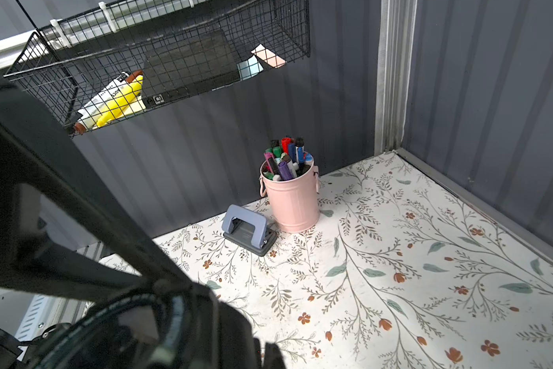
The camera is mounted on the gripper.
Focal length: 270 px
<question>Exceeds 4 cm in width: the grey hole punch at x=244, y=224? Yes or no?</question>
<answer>Yes</answer>
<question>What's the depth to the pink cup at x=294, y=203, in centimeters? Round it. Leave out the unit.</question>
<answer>46</answer>
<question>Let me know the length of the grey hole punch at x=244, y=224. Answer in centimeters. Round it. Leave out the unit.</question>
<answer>11</answer>
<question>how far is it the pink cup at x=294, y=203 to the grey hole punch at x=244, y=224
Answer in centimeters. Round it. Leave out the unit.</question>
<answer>12</answer>
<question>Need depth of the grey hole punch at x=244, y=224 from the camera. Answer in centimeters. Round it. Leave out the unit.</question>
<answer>53</answer>
